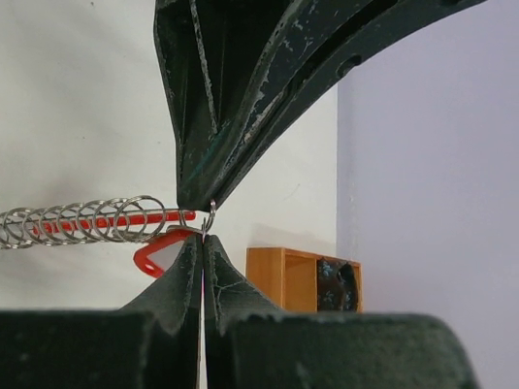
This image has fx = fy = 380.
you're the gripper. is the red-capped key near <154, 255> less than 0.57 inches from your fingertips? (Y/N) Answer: N
